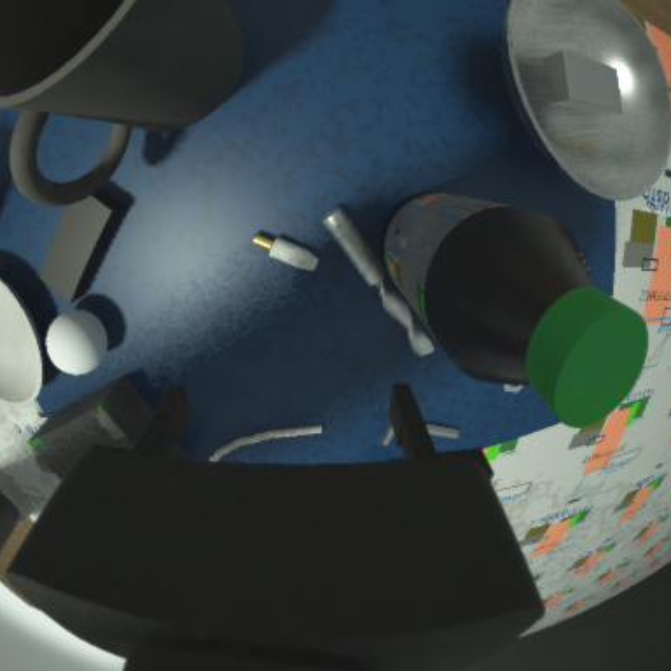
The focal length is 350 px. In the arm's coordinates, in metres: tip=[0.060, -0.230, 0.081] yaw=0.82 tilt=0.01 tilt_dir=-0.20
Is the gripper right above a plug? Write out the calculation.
Plug: pixel (287, 252)
Spot straight below the gripper: (297, 304)
Error right in the image ≈ -0.002 m
Error up in the image ≈ 0.032 m
Image right, in the arm's axes = (cos(yaw), sin(yaw)) = (cos(0.82), sin(0.82)) = (0.682, 0.731)
Image up, in the arm's axes = (-sin(yaw), cos(yaw)) = (-0.731, 0.682)
Move = error right × image right + error up × image up = -0.002 × (0.682, 0.731) + 0.032 × (-0.731, 0.682) = (-0.025, 0.020) m
Goal = tip + move = (0.060, -0.230) + (-0.025, 0.020) = (0.035, -0.210) m
Distance to move = √((-0.025)² + 0.020²) = 0.032 m
Lined up (within 0.02 m)? 0.032 ≥ 0.02, so no
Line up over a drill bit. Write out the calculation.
Drill bit: pixel (374, 275)
Spot straight below the gripper: (297, 304)
Error right in the image ≈ 0.041 m
Error up in the image ≈ 0.019 m
Image right, in the arm's axes = (cos(yaw), sin(yaw)) = (cos(0.82), sin(0.82)) = (0.682, 0.731)
Image up, in the arm's axes = (-sin(yaw), cos(yaw)) = (-0.731, 0.682)
Move = error right × image right + error up × image up = 0.041 × (0.682, 0.731) + 0.019 × (-0.731, 0.682) = (0.014, 0.043) m
Goal = tip + move = (0.060, -0.230) + (0.014, 0.043) = (0.074, -0.187) m
Distance to move = √(0.014² + 0.043²) = 0.045 m
Already lined up (within 0.02 m)? 0.045 ≥ 0.02, so no
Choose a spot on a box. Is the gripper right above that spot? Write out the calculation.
Box: pixel (95, 425)
Spot straight below the gripper: (297, 304)
Error right in the image ≈ -0.128 m
Error up in the image ≈ -0.061 m
Image right, in the arm's axes = (cos(yaw), sin(yaw)) = (cos(0.82), sin(0.82)) = (0.682, 0.731)
Image up, in the arm's axes = (-sin(yaw), cos(yaw)) = (-0.731, 0.682)
Move = error right × image right + error up × image up = -0.128 × (0.682, 0.731) + (-0.061) × (-0.731, 0.682) = (-0.043, -0.135) m
Goal = tip + move = (0.060, -0.230) + (-0.043, -0.135) = (0.017, -0.365) m
Distance to move = √((-0.043)² + (-0.135)²) = 0.142 m
Lined up (within 0.02 m)? 0.142 ≥ 0.02, so no
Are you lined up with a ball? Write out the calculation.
Ball: pixel (76, 341)
Spot straight below the gripper: (297, 304)
Error right in the image ≈ -0.123 m
Error up in the image ≈ -0.004 m
Image right, in the arm's axes = (cos(yaw), sin(yaw)) = (cos(0.82), sin(0.82)) = (0.682, 0.731)
Image up, in the arm's axes = (-sin(yaw), cos(yaw)) = (-0.731, 0.682)
Move = error right × image right + error up × image up = -0.123 × (0.682, 0.731) + (-0.004) × (-0.731, 0.682) = (-0.081, -0.093) m
Goal = tip + move = (0.060, -0.230) + (-0.081, -0.093) = (-0.021, -0.323) m
Distance to move = √((-0.081)² + (-0.093)²) = 0.123 m
Lined up (within 0.02 m)? 0.123 ≥ 0.02, so no
